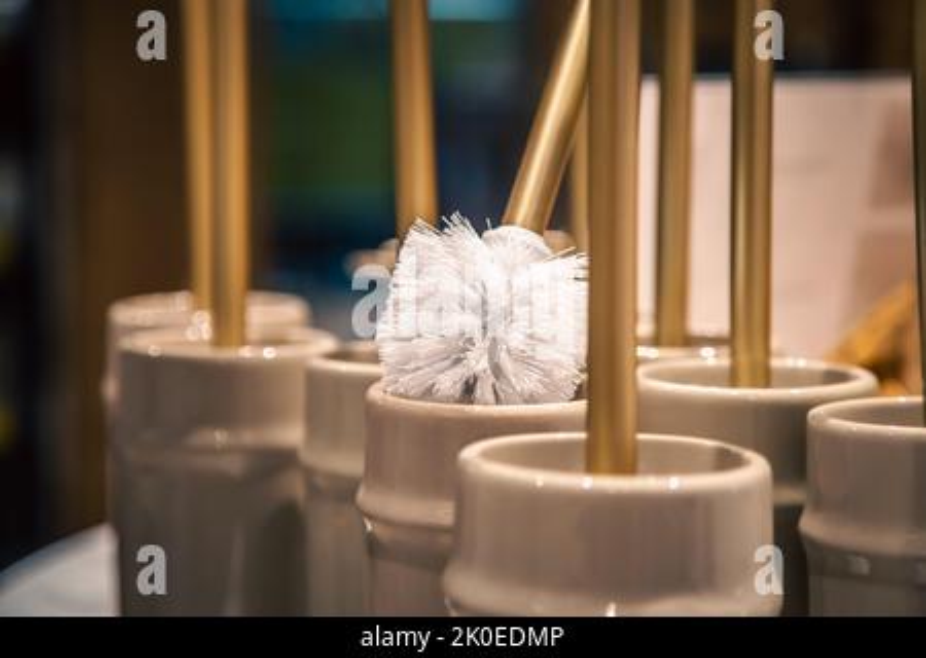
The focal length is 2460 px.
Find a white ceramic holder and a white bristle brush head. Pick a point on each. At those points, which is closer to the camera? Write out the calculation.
White ceramic holder: pixel (610, 529), depth ≈ 79.0 cm
White bristle brush head: pixel (484, 317), depth ≈ 90.0 cm
Compare the depths: 79.0 < 90.0
Answer: white ceramic holder
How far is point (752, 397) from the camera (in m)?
0.916
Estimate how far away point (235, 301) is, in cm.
105.9
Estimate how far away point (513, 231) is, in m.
0.913
